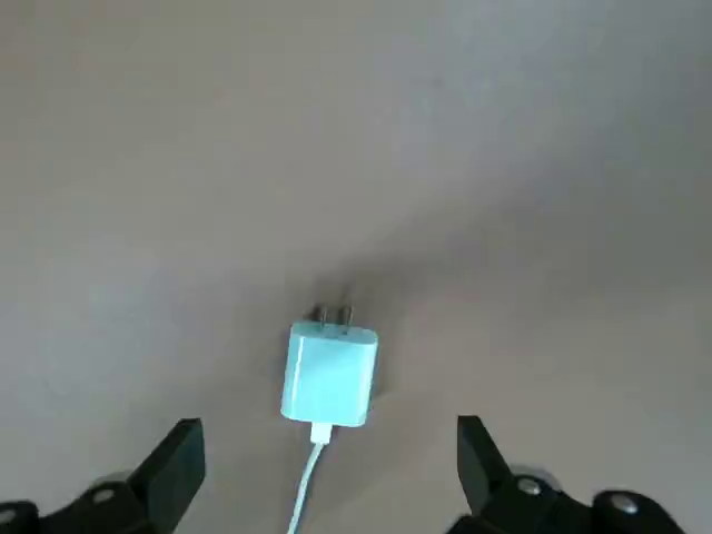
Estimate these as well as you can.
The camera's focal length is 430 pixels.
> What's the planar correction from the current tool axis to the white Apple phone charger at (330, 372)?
Left: 0.4 centimeters, up: 0.0 centimeters.
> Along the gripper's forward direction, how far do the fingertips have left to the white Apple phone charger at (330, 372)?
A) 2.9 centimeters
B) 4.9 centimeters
B) 4.9 centimeters
